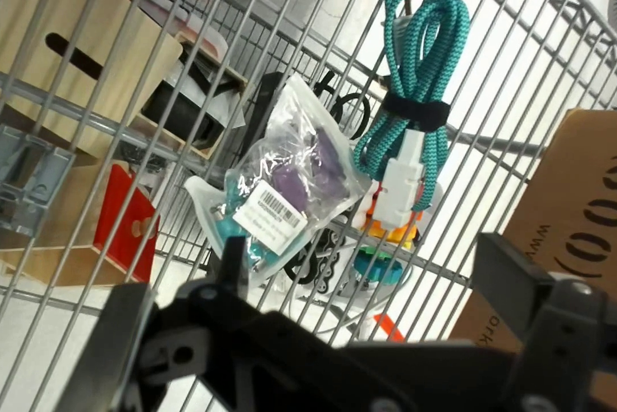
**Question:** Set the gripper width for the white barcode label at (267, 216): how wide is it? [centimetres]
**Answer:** 3.2

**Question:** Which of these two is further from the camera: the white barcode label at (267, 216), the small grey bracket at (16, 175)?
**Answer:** white barcode label

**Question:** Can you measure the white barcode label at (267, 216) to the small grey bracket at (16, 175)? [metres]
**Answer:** 0.146

